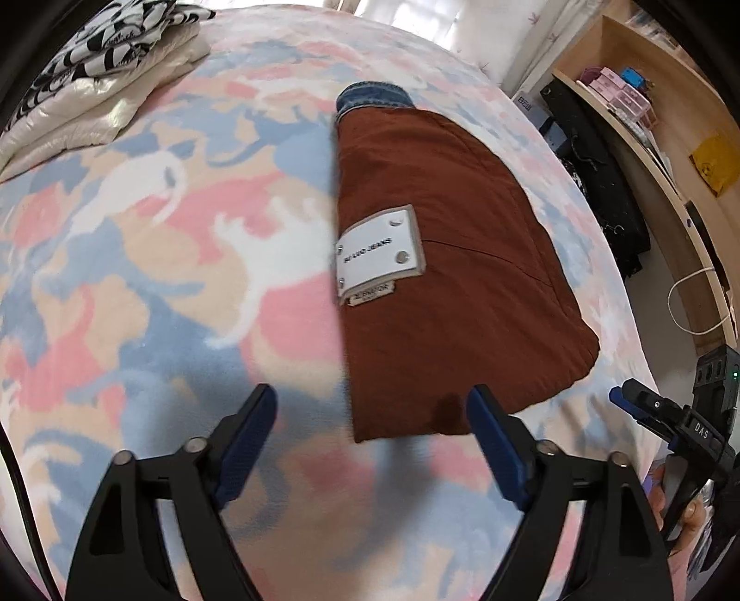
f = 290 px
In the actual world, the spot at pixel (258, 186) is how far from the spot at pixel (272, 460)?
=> roughly 21.0 cm
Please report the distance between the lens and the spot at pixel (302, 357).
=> roughly 17.3 cm
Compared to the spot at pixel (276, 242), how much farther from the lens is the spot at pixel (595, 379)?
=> roughly 7.0 cm
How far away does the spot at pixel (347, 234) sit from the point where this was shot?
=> roughly 18.6 cm
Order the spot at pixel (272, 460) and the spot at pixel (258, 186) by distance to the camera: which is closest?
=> the spot at pixel (272, 460)
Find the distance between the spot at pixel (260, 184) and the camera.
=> roughly 21.5 cm
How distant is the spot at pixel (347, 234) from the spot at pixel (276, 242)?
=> roughly 5.6 cm
